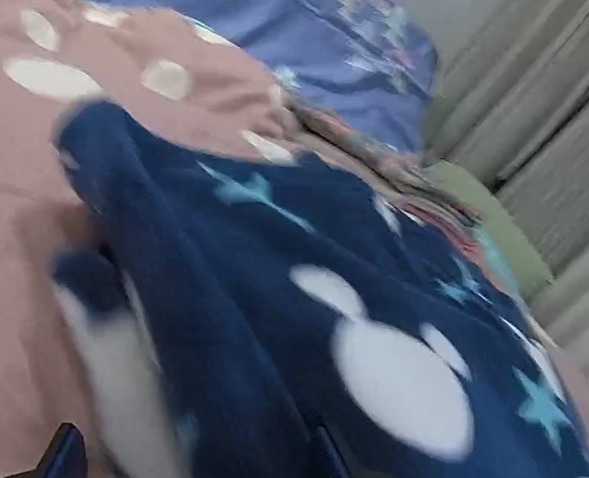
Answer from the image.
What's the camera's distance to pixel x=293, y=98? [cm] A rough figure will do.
Approx. 75 centimetres.
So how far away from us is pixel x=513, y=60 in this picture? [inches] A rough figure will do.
Approx. 63 inches.
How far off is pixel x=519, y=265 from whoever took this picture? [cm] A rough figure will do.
Approx. 125 centimetres.
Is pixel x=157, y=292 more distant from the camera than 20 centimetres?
No.
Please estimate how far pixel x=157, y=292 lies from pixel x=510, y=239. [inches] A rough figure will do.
Approx. 54 inches.
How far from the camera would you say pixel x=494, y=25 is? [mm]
Approx. 1663 millimetres.
